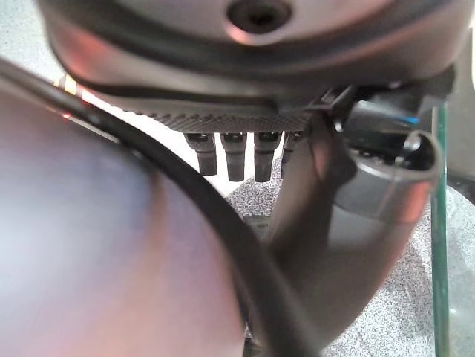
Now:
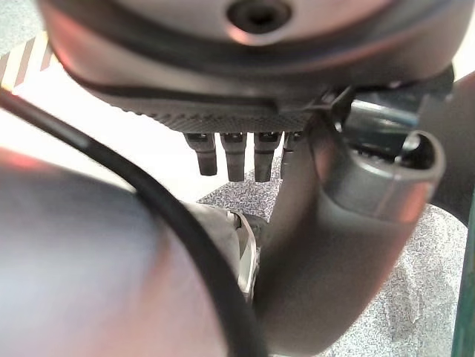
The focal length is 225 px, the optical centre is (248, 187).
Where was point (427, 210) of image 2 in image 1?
hidden
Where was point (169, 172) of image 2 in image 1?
hidden
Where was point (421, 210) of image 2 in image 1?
on the gripper
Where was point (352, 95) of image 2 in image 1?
on the gripper
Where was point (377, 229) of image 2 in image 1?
on the gripper
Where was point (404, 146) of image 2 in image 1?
on the gripper
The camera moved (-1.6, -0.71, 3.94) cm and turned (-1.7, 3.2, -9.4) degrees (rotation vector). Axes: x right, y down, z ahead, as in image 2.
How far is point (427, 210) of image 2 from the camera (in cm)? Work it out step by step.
In image 1: hidden, so can't triangulate
Depth by eye ≈ 54.6 cm
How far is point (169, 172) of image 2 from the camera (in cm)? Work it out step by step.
In image 1: hidden, so can't triangulate
Depth by eye ≈ 49.9 cm
